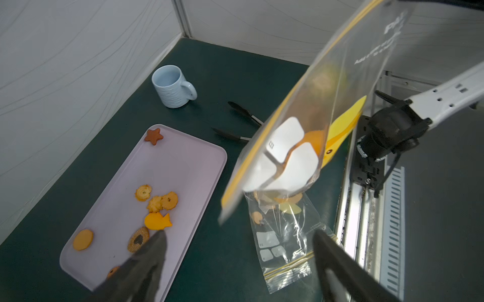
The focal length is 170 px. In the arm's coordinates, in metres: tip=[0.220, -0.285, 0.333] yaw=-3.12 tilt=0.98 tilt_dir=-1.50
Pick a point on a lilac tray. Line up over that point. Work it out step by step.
Lilac tray: pixel (183, 161)
Going straight down, the gripper lands at: (250, 244)
Error right in the picture ≈ -0.177 m
Error up in the picture ≈ 0.190 m
Picture right, in the arm's axes = (cos(yaw), sin(yaw)) = (cos(-3.12), sin(-3.12)) = (-1.000, -0.022)
Picture up, in the arm's axes = (-sin(yaw), cos(yaw)) = (0.022, -1.000)
Move = error right × picture right + error up × picture up = -0.177 × (-1.000, -0.022) + 0.190 × (0.022, -1.000) = (0.181, -0.186) m
Target = tip + move = (0.220, -0.285) + (0.181, -0.186) = (0.401, -0.471) m
Distance to move = √(0.181² + (-0.186)²) = 0.260 m
Already lined up (within 0.02 m)? 0.260 ≥ 0.02, so no
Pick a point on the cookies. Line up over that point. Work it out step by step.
Cookies: pixel (157, 221)
Going straight down, the gripper lands at: (250, 244)
Error right in the picture ≈ -0.213 m
Error up in the picture ≈ 0.047 m
Picture right, in the arm's axes = (cos(yaw), sin(yaw)) = (cos(-3.12), sin(-3.12)) = (-1.000, -0.022)
Picture up, in the arm's axes = (-sin(yaw), cos(yaw)) = (0.022, -1.000)
Move = error right × picture right + error up × picture up = -0.213 × (-1.000, -0.022) + 0.047 × (0.022, -1.000) = (0.214, -0.042) m
Target = tip + move = (0.220, -0.285) + (0.214, -0.042) = (0.434, -0.327) m
Distance to move = √(0.214² + (-0.042)²) = 0.218 m
Already lined up (within 0.02 m)? 0.218 ≥ 0.02, so no
